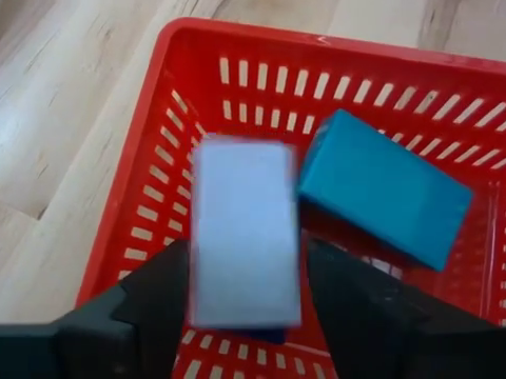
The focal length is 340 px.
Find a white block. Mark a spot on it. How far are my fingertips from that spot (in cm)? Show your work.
Where the fingertips would meet: pixel (250, 252), depth ≈ 11.0 cm
White block: pixel (246, 232), depth ≈ 10.2 cm
Ahead = object depth - fingertip depth = 10.2 - 11.0 = -0.8 cm
Right of the fingertips ≈ -0.2 cm
Down from the fingertips ≈ -0.7 cm
Straight-line distance = sqrt(ahead^2 + right^2 + down^2) = sqrt((-0.8)^2 + (-0.2)^2 + (-0.7)^2) = 1.1 cm
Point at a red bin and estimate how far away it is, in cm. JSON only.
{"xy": [142, 211], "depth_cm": 11.2}
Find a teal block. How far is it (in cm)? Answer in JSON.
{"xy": [385, 190], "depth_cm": 11.9}
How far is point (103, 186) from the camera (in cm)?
16.1
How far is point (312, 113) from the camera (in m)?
0.13
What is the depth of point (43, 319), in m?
0.15
